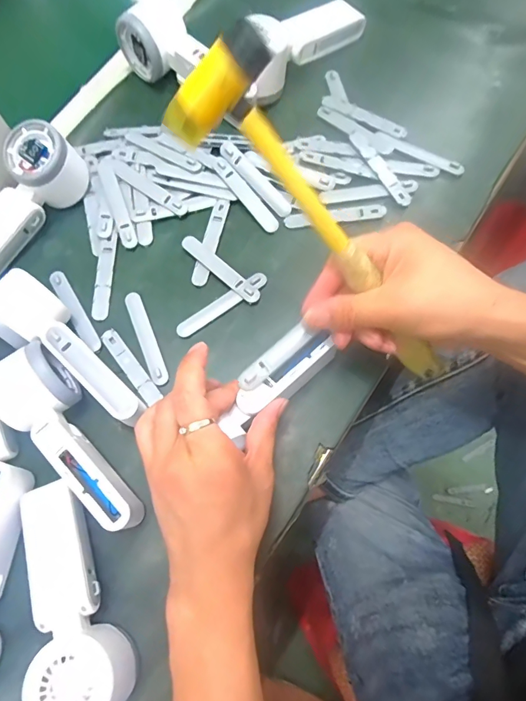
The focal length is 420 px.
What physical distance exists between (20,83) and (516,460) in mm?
1543

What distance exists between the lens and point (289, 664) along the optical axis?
90.9 cm

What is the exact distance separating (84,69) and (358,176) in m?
1.227

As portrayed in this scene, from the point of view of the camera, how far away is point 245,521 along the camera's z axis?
25.7 centimetres

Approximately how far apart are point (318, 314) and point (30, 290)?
242mm

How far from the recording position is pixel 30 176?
393 millimetres

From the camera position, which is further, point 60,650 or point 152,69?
point 152,69

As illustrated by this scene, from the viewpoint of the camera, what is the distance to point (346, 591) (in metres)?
0.435

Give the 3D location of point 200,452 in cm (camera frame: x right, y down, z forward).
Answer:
(-3.8, 6.2, 24.5)

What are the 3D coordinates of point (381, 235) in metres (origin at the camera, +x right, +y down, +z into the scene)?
(0.078, -0.073, 0.291)

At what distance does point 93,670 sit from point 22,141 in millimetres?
435

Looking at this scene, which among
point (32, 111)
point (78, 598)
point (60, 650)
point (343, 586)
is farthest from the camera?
point (32, 111)

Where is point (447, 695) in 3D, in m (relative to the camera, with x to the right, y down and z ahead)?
(0.159, 0.298, 0.332)

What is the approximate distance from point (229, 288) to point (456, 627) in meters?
0.377

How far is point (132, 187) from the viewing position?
17.04 inches

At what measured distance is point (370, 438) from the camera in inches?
17.28

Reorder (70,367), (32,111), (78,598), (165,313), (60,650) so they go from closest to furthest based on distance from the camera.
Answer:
(60,650)
(78,598)
(70,367)
(165,313)
(32,111)

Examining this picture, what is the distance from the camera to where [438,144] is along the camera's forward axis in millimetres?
461

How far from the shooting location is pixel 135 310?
0.391m

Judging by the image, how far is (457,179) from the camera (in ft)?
1.423

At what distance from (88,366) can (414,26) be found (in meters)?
0.524

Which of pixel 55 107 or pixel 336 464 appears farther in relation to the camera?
pixel 55 107

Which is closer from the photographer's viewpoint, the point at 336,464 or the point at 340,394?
the point at 340,394
